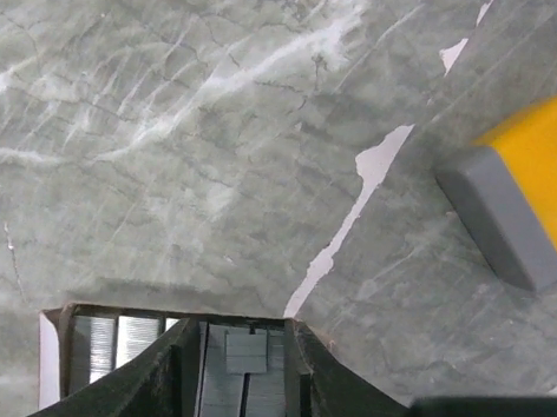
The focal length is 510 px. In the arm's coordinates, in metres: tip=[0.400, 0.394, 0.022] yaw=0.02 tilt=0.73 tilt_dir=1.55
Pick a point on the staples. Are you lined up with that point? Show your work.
Staples: at (241, 394)
Going straight down, the gripper lands at: (241, 329)
Error right in the image: about 0.000 m
Error up in the image: about -0.021 m
Image right, in the arm's axes = (cos(yaw), sin(yaw)) = (cos(0.02), sin(0.02)) = (1.000, 0.020)
Image up, in the arm's axes = (-sin(yaw), cos(yaw)) = (-0.020, 1.000)
Move = error right * image right + error up * image up = 0.000 * (1.000, 0.020) + (-0.021) * (-0.020, 1.000) = (0.000, -0.021) m
Target = tip + move = (0.400, 0.394) + (0.000, -0.021) = (0.400, 0.373) m
Length of the move = sqrt(0.000^2 + (-0.021)^2) = 0.021 m
Lined up (within 0.02 m)? 0.021 >= 0.02, so no
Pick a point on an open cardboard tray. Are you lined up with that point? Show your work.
Open cardboard tray: at (52, 358)
Going straight down, the gripper lands at: (241, 329)
Error right in the image: about -0.053 m
Error up in the image: about -0.006 m
Image right, in the arm's axes = (cos(yaw), sin(yaw)) = (cos(0.02), sin(0.02)) = (1.000, 0.020)
Image up, in the arm's axes = (-sin(yaw), cos(yaw)) = (-0.020, 1.000)
Move = error right * image right + error up * image up = -0.053 * (1.000, 0.020) + (-0.006) * (-0.020, 1.000) = (-0.053, -0.007) m
Target = tip + move = (0.400, 0.394) + (-0.053, -0.007) = (0.347, 0.387) m
Length of the move = sqrt((-0.053)^2 + (-0.007)^2) = 0.053 m
Lined up (within 0.02 m)? 0.053 >= 0.02, so no
